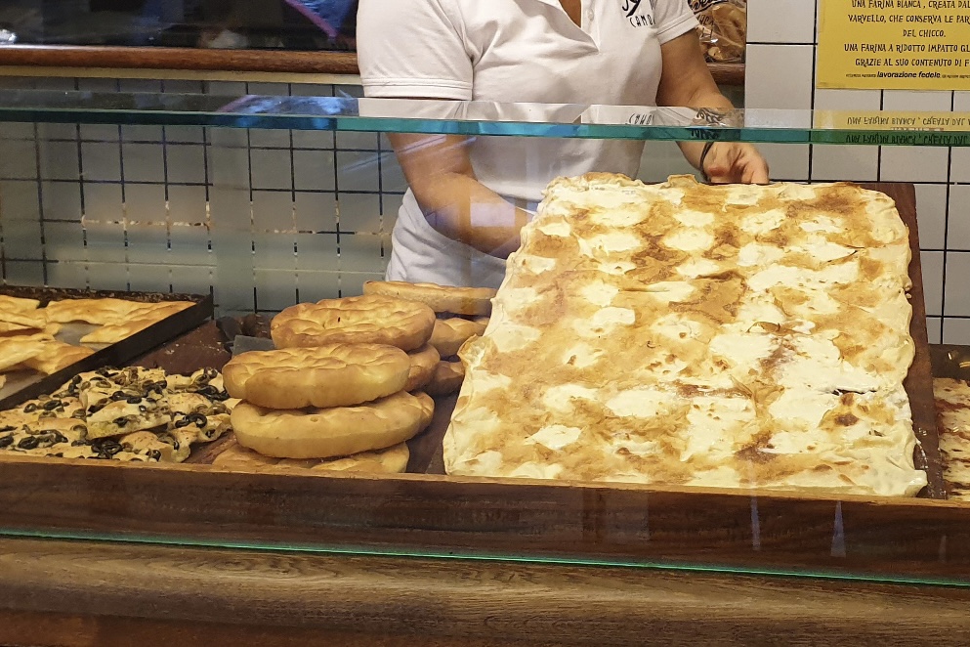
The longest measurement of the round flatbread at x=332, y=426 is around 0.18 m.
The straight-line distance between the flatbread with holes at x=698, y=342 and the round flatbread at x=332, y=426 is 0.34 m.
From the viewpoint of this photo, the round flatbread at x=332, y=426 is 1.32 m away.
